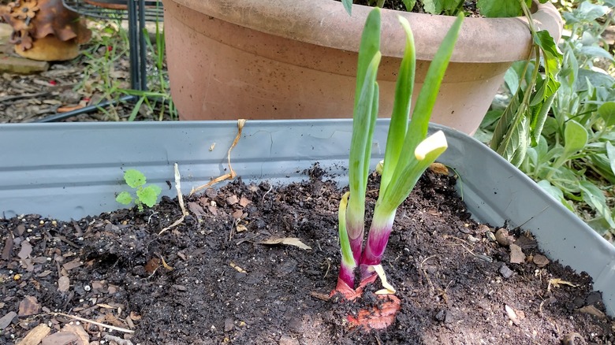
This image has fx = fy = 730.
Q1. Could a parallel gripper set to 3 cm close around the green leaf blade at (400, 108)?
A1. Yes

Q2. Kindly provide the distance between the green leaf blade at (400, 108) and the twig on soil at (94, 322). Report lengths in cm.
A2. 28 cm

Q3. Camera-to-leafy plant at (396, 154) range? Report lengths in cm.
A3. 53 cm

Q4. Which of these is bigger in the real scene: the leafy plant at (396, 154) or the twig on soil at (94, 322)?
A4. The leafy plant

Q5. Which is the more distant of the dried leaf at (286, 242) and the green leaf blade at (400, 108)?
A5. The dried leaf

